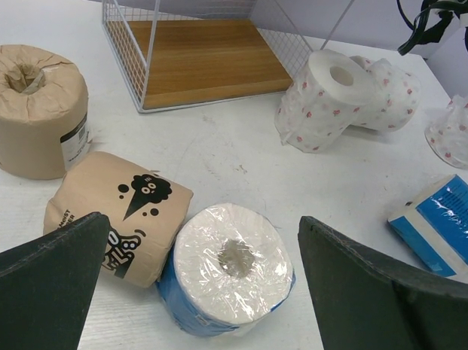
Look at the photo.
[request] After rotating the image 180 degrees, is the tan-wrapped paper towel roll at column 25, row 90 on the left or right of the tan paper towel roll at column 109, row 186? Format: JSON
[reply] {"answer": "right"}
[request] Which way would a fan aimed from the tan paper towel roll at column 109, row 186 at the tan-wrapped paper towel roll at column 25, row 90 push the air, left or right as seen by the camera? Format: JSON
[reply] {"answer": "left"}
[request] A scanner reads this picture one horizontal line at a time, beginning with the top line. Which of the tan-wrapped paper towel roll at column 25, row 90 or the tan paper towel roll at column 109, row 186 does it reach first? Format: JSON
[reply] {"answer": "the tan-wrapped paper towel roll"}
